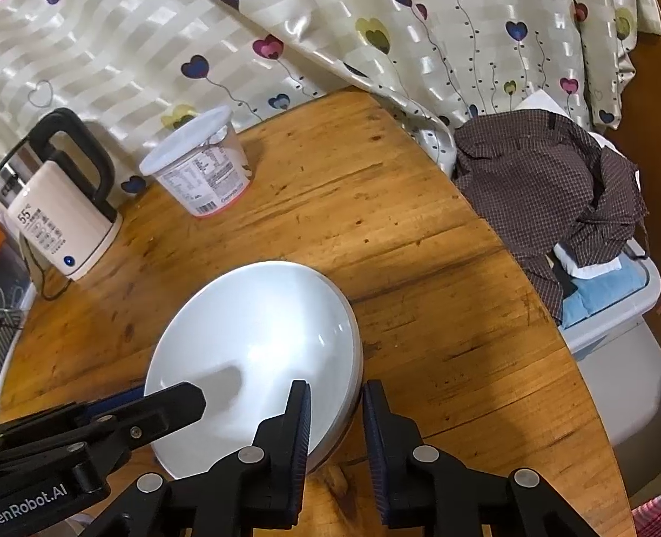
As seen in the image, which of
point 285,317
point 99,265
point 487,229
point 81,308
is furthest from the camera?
point 99,265

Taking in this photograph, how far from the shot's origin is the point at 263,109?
1.771ft

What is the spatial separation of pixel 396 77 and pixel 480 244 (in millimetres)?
442

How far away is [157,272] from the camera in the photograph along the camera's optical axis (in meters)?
0.322

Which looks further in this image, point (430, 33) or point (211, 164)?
point (430, 33)

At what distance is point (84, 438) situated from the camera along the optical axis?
0.260ft

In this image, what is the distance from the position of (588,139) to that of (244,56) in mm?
591

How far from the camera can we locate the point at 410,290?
7.77 inches

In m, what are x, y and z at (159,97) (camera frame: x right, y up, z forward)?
(-0.296, 0.308, 0.473)

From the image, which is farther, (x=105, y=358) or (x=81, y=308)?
(x=81, y=308)

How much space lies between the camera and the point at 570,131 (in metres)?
0.431

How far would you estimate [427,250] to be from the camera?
213 millimetres

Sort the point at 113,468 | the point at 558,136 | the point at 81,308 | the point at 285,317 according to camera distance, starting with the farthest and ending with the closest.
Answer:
the point at 558,136 > the point at 81,308 > the point at 285,317 > the point at 113,468

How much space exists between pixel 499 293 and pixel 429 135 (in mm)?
424

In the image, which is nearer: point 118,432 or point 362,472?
point 118,432

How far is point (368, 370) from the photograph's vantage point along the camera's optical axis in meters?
0.174

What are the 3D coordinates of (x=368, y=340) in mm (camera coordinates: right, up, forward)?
(22, -41, 186)

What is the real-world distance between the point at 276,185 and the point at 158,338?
0.626 ft

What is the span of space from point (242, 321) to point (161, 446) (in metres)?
0.078

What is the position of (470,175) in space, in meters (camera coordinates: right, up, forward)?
(0.238, 0.165, 0.522)

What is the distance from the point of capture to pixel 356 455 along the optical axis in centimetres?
14.5

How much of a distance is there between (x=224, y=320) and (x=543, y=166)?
20.08 inches

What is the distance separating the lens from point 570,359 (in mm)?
133
